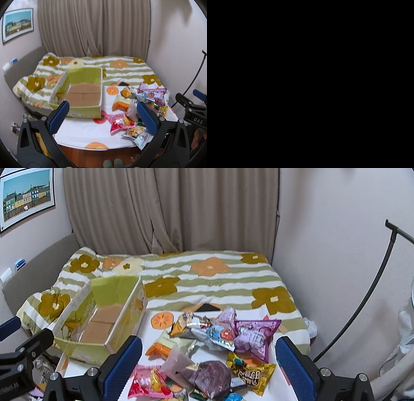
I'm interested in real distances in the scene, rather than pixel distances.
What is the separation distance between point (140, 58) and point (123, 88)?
1140 mm

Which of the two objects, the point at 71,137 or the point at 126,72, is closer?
the point at 71,137

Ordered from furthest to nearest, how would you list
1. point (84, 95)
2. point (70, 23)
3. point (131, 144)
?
1. point (70, 23)
2. point (84, 95)
3. point (131, 144)

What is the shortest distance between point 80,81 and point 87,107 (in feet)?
1.075

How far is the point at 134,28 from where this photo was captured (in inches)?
46.94

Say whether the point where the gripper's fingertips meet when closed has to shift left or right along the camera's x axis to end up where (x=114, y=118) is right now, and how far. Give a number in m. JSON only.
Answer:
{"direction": "right", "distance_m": 0.054}

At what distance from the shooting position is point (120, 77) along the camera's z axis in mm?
948

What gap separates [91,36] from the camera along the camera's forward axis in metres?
1.203

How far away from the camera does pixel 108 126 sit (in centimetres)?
34.9

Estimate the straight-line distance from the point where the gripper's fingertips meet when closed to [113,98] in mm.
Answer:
385

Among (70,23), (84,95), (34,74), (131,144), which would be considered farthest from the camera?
(70,23)

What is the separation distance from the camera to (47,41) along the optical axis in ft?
3.862

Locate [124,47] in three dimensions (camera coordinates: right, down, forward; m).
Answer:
(0.406, -0.636, 1.456)

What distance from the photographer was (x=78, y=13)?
3.090 ft

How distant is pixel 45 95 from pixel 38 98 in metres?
0.121

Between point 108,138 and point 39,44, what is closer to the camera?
point 108,138

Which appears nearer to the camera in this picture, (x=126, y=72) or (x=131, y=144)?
(x=131, y=144)

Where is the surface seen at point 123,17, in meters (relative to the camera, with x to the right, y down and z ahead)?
(0.356, -1.113, 1.065)

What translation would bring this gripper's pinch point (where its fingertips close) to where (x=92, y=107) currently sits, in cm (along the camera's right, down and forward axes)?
(-4.6, 8.0, 18.2)

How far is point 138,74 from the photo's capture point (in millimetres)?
1006

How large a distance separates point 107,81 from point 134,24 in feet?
4.012

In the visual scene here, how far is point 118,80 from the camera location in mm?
906

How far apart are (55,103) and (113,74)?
2.516 ft

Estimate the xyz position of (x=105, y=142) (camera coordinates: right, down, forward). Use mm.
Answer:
(8, 287, 283)

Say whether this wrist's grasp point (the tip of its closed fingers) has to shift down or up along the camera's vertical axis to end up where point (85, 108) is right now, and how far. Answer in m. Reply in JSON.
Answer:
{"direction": "down", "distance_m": 0.089}

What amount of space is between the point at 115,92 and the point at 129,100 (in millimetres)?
131

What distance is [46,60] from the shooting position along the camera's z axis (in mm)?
1059
